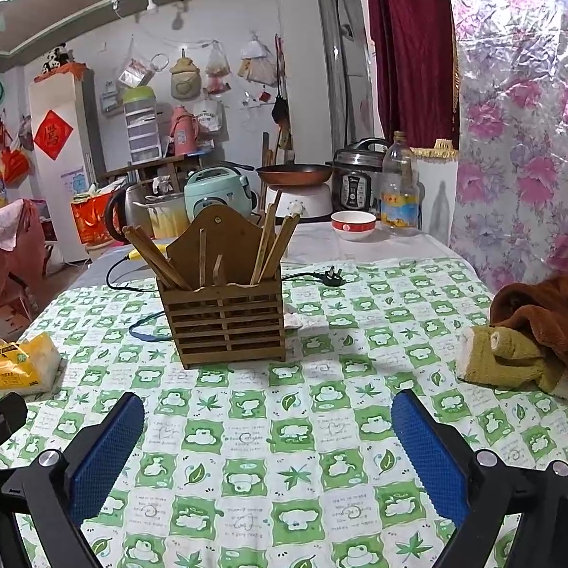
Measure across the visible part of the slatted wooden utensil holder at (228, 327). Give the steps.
True span: about 20.0 cm
Edge pixels: (213, 205), (225, 362)
Apparent span = sqrt((225 - 213)^2 + (362 - 205)^2) = 157 px
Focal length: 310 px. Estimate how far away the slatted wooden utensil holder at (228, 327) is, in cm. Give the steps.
Depth = focal length * true span / apparent span = 310 * 20.0 / 157 = 39.5 cm
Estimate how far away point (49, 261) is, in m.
2.19
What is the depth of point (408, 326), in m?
0.42
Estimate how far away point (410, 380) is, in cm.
33.4
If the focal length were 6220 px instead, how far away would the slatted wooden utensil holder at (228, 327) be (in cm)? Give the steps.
Depth = focal length * true span / apparent span = 6220 * 20.0 / 157 = 792.4 cm
